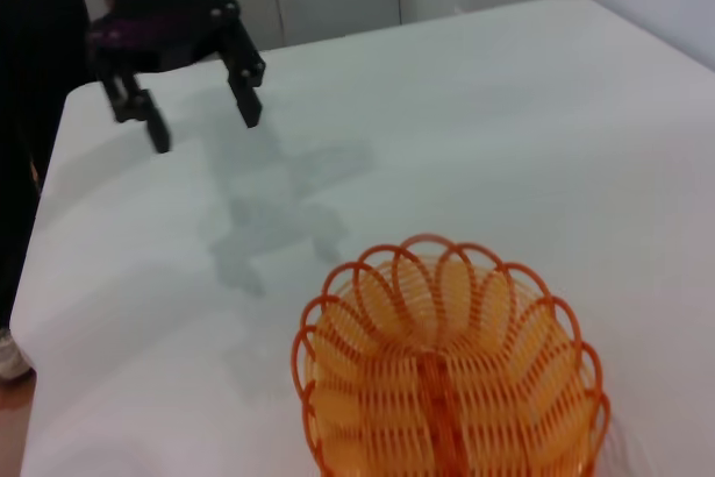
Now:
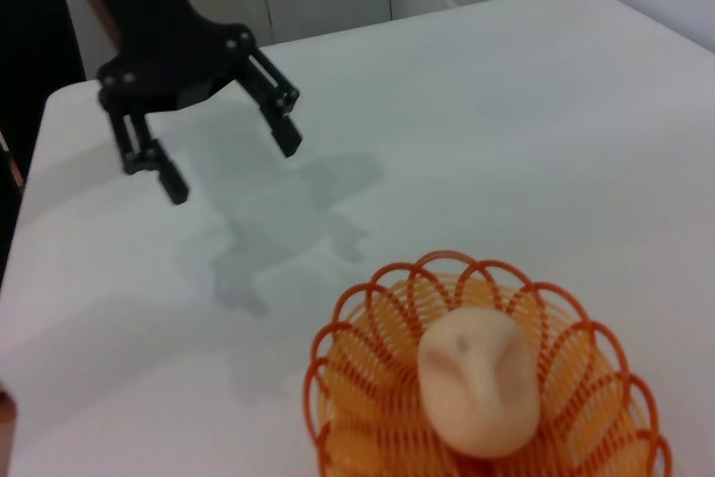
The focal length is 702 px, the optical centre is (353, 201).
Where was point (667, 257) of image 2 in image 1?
[635, 247]
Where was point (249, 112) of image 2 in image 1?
hidden
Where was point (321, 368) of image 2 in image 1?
[309, 334]
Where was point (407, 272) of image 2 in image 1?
[392, 253]
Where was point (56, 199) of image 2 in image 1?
[74, 187]
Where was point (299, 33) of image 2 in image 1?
[309, 36]
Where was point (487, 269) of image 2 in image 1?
[464, 251]
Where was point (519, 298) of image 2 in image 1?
[491, 277]
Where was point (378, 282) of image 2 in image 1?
[365, 261]
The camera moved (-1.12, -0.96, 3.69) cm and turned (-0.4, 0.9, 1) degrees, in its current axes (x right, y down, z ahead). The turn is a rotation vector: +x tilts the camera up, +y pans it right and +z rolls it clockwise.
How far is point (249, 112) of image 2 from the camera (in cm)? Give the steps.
Match in image 1: hidden, so can't triangulate
Estimated depth: about 63.0 cm
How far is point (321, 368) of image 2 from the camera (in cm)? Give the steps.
Match in image 1: (309, 334)
Lens distortion: small
Without the rotation = (309, 334) rotated by (0.4, -0.9, -1) degrees = (300, 330)
Shift in y = 330 - 368 = -38 px
Pixels from centre = 330 - 201 = 129 px
Depth = (focal length * move down - pixels from centre * move ahead) / shift = (702 * (-0.96) - 129 * 3.69) / (-38) = (-673.92 - 476.01) / (-38) = -1149.93 / (-38) = 30.3 cm
